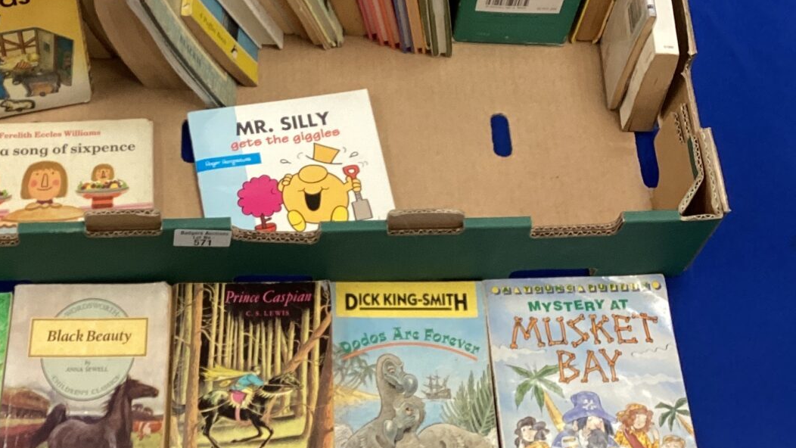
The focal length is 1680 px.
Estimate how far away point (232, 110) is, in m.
1.323
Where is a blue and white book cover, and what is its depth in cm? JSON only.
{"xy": [291, 163], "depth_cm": 130.0}
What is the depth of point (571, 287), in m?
1.239
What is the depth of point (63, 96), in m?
1.329
